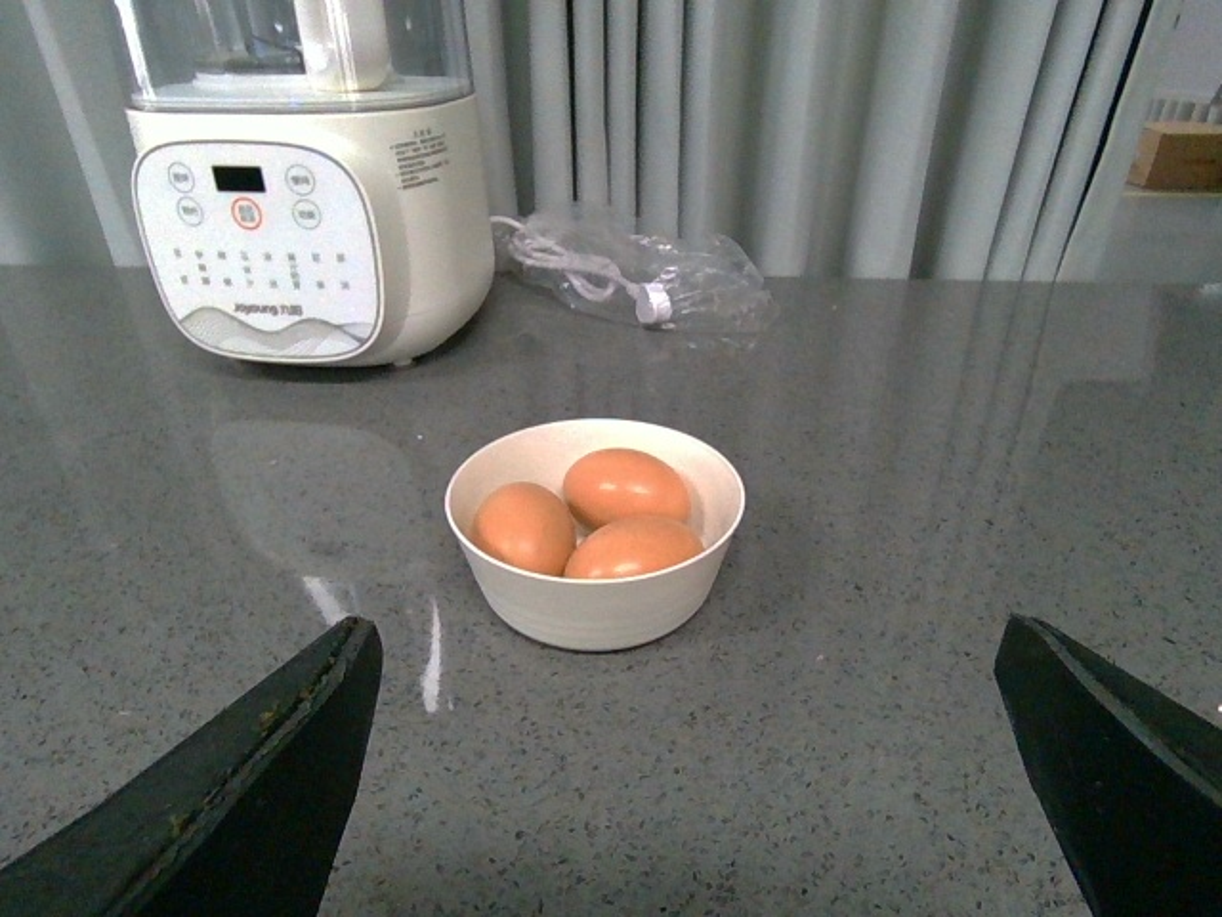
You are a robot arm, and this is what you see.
the white bowl at pixel <596, 616> width (real): 109mm.
distant one of the egg at pixel <524, 526>, the appliance at pixel <312, 199>: The appliance.
the white bowl at pixel <596, 616> depth from viewpoint: 269mm.
